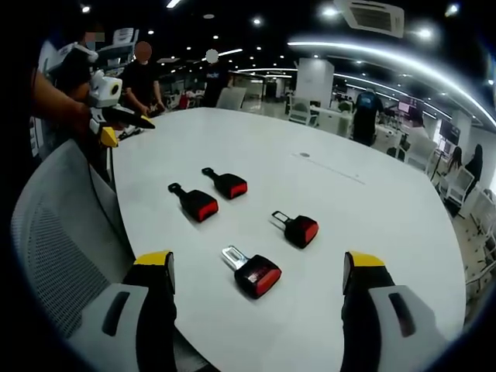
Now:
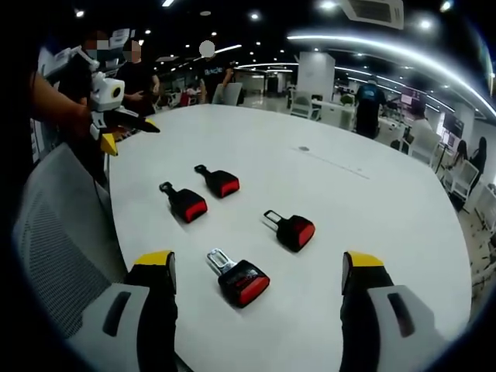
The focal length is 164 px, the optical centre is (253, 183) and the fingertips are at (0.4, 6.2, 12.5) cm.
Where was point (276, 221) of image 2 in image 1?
[283, 220]
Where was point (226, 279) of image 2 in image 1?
[242, 272]
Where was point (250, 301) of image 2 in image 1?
[265, 291]
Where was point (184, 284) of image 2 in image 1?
[200, 279]
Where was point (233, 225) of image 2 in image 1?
[243, 224]
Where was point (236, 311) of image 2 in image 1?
[251, 302]
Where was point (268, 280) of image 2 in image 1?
[280, 273]
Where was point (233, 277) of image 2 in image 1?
[249, 271]
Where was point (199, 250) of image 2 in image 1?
[212, 247]
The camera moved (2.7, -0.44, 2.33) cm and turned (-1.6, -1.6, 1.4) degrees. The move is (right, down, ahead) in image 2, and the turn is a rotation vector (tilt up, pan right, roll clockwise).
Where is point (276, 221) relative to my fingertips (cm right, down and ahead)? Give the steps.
In image 1: (283, 220)
Lens distortion: too large to triangulate
Depth by eye ≈ 29.2 cm
Right of the camera ≈ 4.2 cm
Down from the camera ≈ 6.9 cm
From the fingertips = (right, down, depth) - fingertips = (4.2, 6.9, 29.2) - (0.4, 6.2, 12.5) = (3.8, 0.7, 16.7) cm
If I closed now, would that point be between the fingertips? no
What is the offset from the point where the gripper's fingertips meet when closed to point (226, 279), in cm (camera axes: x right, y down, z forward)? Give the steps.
In image 1: (242, 272)
Lens distortion: too large to triangulate
Depth by eye ≈ 17.2 cm
Right of the camera ≈ -3.2 cm
Down from the camera ≈ 11.6 cm
From the fingertips = (right, down, depth) - fingertips = (-3.2, 11.6, 17.2) - (0.4, 6.2, 12.5) = (-3.6, 5.4, 4.7) cm
If I closed now, would that point be between the fingertips? no
